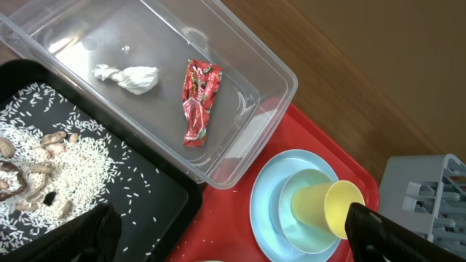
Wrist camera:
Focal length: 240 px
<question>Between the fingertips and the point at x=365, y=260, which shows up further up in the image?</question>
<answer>The fingertips</answer>
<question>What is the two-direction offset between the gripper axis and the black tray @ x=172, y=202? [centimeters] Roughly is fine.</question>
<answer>Left 8 centimeters and down 15 centimeters</answer>
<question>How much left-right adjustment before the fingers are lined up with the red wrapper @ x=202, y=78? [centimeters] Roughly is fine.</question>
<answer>Left 5 centimeters</answer>
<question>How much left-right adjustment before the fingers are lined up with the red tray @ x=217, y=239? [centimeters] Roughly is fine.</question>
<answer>Left 2 centimeters</answer>
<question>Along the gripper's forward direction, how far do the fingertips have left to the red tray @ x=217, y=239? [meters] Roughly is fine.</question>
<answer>Roughly 0.16 meters</answer>
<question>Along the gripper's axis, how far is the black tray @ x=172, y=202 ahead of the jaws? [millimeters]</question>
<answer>Roughly 173 millimeters</answer>
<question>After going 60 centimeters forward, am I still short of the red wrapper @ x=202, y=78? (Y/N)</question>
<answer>N</answer>
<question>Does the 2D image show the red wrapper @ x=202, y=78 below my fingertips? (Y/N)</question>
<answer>N</answer>
